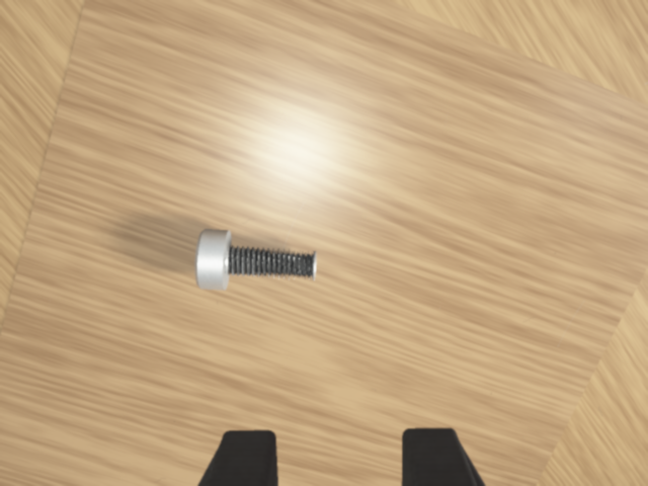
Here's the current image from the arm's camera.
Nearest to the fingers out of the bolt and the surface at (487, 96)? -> the bolt
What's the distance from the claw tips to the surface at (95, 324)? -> 0.234 m
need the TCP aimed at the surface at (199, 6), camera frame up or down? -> up
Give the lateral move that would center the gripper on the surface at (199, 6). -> left by 0.066 m
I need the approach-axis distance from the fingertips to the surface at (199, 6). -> 0.191 m
